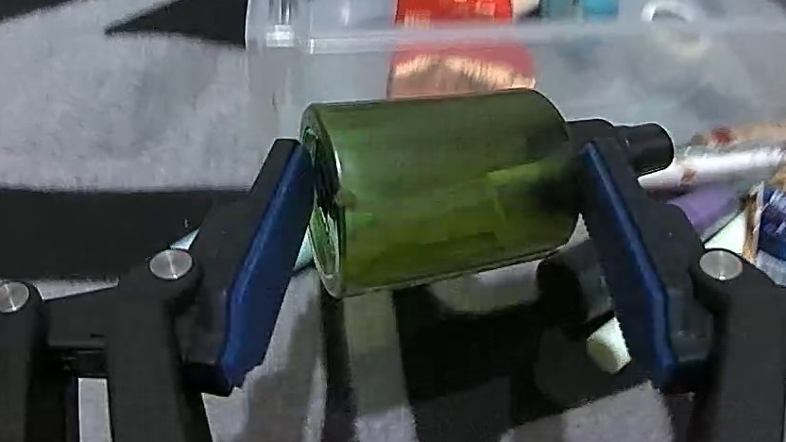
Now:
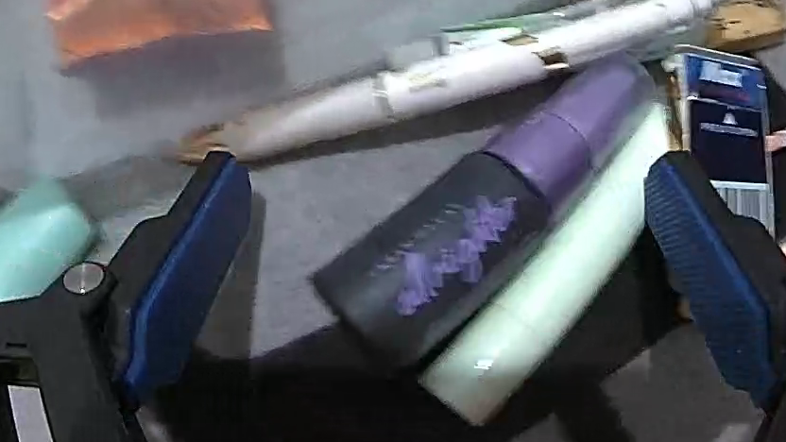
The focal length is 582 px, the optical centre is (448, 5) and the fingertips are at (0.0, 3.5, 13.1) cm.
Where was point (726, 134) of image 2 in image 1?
[778, 237]
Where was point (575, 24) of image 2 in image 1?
[701, 156]
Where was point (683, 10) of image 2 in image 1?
[764, 163]
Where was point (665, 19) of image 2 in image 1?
[753, 165]
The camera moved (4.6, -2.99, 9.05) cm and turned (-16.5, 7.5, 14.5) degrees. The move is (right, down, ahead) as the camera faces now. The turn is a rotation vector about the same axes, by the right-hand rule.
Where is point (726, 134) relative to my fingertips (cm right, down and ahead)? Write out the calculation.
Same point in image 1: (778, 237)
Lens distortion: too large to triangulate
Depth: about 11.9 cm
Right of the camera: about 6.3 cm
Down from the camera: about 2.9 cm
From the fingertips = (right, down, depth) - fingertips = (6.3, 2.9, 11.9) - (0.0, 3.5, 13.1) = (6.3, -0.6, -1.2) cm
If I closed now, would that point be between the fingertips? no
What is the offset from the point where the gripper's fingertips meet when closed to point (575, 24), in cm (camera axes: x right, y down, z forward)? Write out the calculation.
Same point in image 1: (701, 156)
Lens distortion: too large to triangulate
Depth: about 13.4 cm
Right of the camera = (x - centre x) * depth / focal length = (575 - 448) * 13.4 / 582 = 2.9 cm
Down from the camera = (y - centre y) * depth / focal length = (24 - 5) * 13.4 / 582 = 0.4 cm
From the fingertips = (right, down, depth) - fingertips = (2.9, 0.4, 13.4) - (0.0, 3.5, 13.1) = (2.9, -3.1, 0.3) cm
If I closed now, would that point be between the fingertips? no
